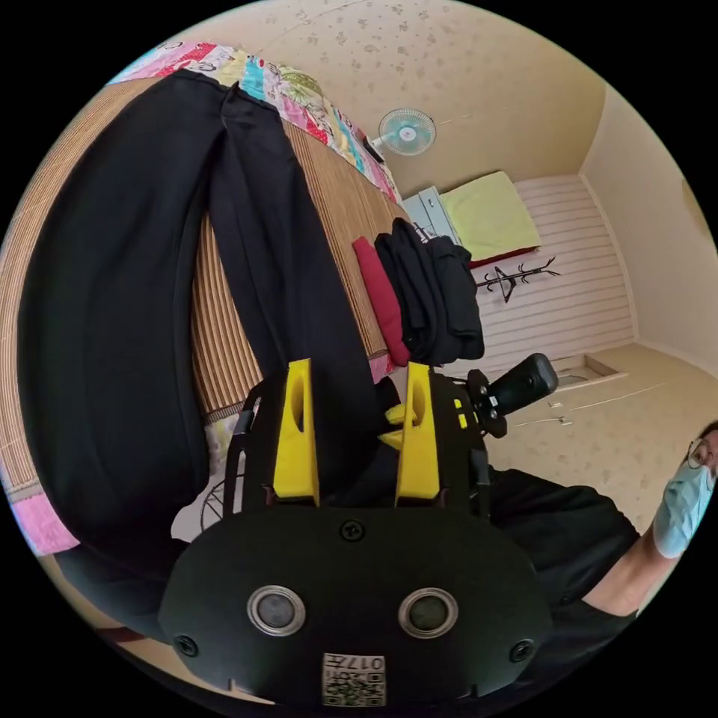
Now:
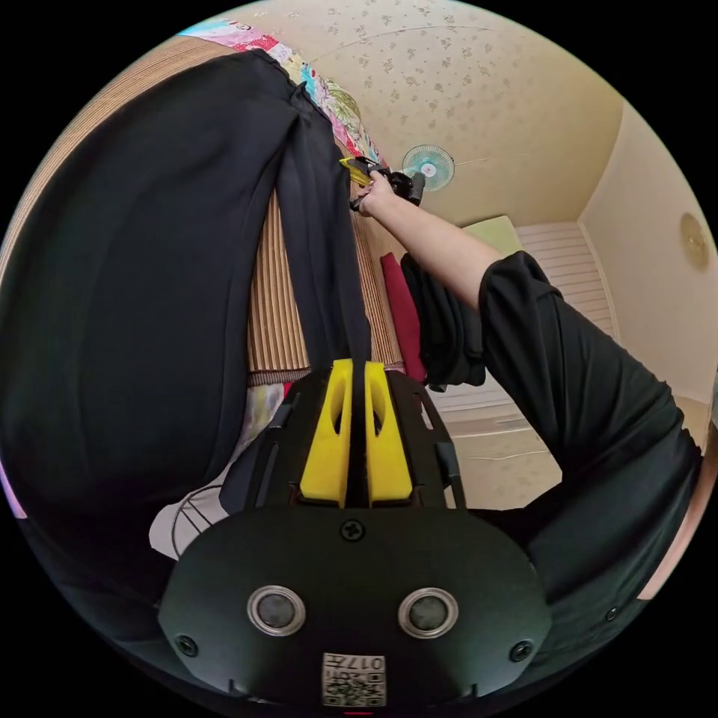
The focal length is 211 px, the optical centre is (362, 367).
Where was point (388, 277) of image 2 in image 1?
[363, 262]
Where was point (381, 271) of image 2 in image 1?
[355, 257]
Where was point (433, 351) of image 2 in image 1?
[417, 336]
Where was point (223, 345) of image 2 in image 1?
[173, 401]
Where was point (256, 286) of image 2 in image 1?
[194, 332]
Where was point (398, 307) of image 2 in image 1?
[376, 292]
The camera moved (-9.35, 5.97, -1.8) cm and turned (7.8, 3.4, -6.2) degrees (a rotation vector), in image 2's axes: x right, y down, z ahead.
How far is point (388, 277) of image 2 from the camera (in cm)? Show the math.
Match in image 1: (363, 262)
Lens distortion: too large to triangulate
Depth by eye ≈ 68.2 cm
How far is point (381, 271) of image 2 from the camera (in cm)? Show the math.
Match in image 1: (355, 257)
Lens distortion: too large to triangulate
Depth by eye ≈ 68.9 cm
